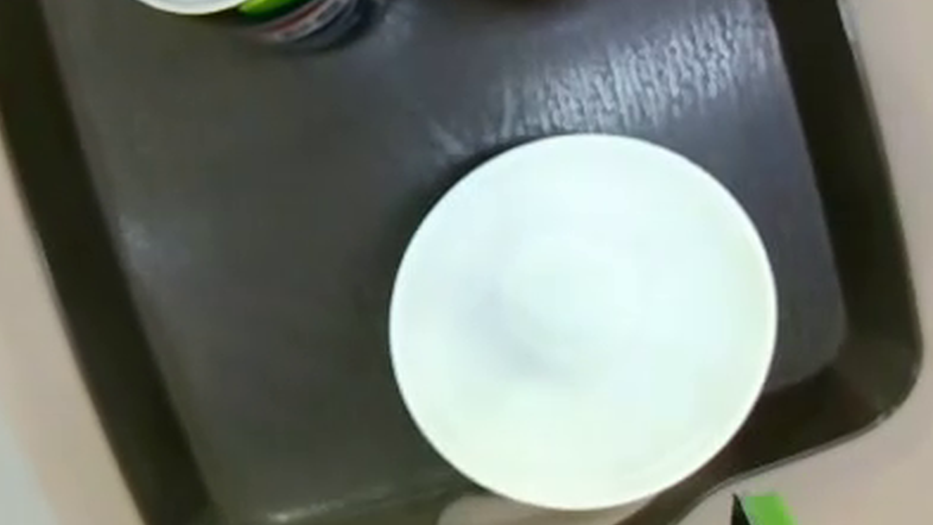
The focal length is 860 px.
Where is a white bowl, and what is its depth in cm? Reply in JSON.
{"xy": [585, 298], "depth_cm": 24.8}
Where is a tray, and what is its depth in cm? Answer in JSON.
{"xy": [226, 193], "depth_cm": 29.4}
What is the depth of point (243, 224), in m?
0.30
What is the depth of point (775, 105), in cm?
28.4
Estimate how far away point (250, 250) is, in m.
0.30
